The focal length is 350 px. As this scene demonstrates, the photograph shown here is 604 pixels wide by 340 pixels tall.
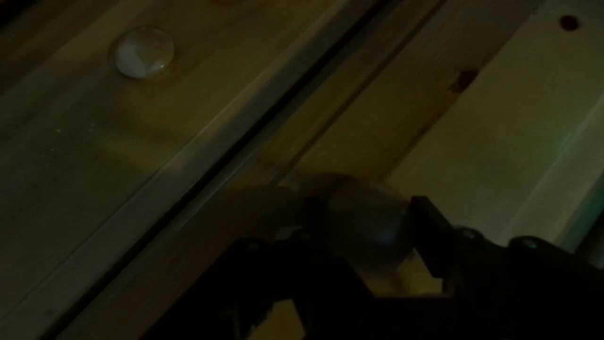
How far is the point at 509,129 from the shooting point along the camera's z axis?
0.21 metres

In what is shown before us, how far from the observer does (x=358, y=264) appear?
6.48 inches

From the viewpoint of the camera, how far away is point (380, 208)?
6.54 inches

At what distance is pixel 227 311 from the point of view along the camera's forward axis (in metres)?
0.09

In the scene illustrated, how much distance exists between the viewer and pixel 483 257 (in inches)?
4.13

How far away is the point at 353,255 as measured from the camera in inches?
6.44

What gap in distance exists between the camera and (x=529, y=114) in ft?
0.69

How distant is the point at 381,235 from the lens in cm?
16.1

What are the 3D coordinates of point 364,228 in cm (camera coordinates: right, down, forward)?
(2.9, 2.6, 16.2)

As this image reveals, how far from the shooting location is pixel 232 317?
0.10 metres
